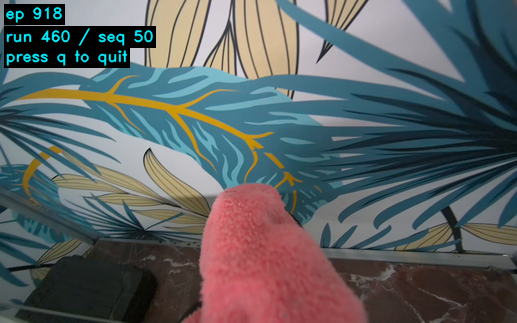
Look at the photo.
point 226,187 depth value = 35.2 cm
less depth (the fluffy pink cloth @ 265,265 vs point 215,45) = The fluffy pink cloth @ 265,265
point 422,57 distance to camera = 16.5 cm
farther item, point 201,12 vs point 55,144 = Point 55,144
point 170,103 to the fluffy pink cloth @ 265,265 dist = 24.1 cm
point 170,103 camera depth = 24.3 cm
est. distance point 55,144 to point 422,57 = 56.1 cm
